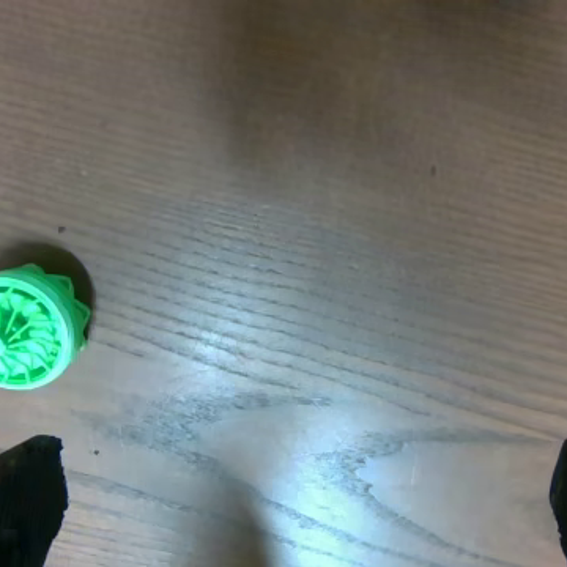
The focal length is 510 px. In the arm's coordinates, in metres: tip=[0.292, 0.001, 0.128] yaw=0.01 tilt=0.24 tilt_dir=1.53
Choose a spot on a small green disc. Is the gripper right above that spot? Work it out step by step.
Small green disc: pixel (19, 317)
Spot straight below the gripper: (295, 291)
Offset right in the picture ≈ -0.115 m
Offset up in the picture ≈ -0.007 m
Picture right, in the arm's axes = (cos(yaw), sin(yaw)) = (cos(0.01), sin(0.01)) = (1.000, 0.010)
Picture up, in the arm's axes = (-sin(yaw), cos(yaw)) = (-0.010, 1.000)
Move = offset right × picture right + offset up × picture up = -0.115 × (1.000, 0.010) + (-0.007) × (-0.010, 1.000) = (-0.115, -0.008) m
New position = tip + move = (0.292, 0.001) + (-0.115, -0.008) = (0.177, -0.007) m
Distance to move = √((-0.115)² + (-0.008)²) = 0.115 m
Lined up (within 0.02 m)? 0.115 ≥ 0.02, so no
